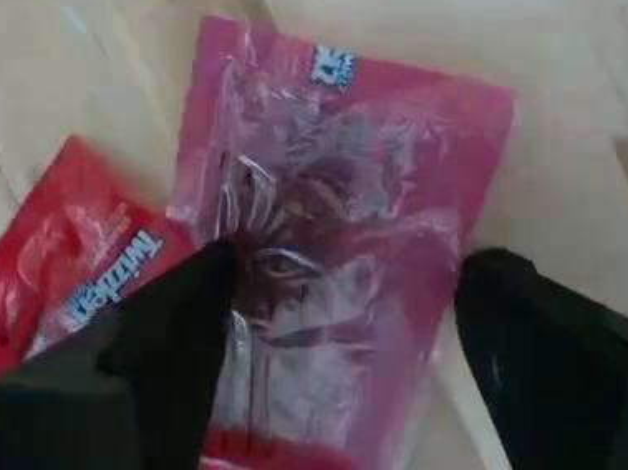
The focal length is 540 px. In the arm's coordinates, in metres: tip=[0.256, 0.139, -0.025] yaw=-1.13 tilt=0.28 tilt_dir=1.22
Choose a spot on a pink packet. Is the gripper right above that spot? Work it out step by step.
Pink packet: at (338, 189)
Going straight down, the gripper lands at: (345, 263)
Gap right in the image ≈ 0.000 m
Gap up in the image ≈ 0.018 m
Image right, in the arm's axes = (cos(yaw), sin(yaw)) = (cos(-1.13), sin(-1.13)) = (0.427, -0.904)
Image up, in the arm's axes = (-sin(yaw), cos(yaw)) = (0.904, 0.427)
Move = gap right * image right + gap up * image up = 0.000 * (0.427, -0.904) + 0.018 * (0.904, 0.427) = (0.016, 0.008) m
New position = tip + move = (0.256, 0.139) + (0.016, 0.008) = (0.272, 0.147) m
Distance to move = sqrt(0.016^2 + 0.008^2) = 0.018 m
Lined up (within 0.02 m)? 0.018 < 0.02, so yes
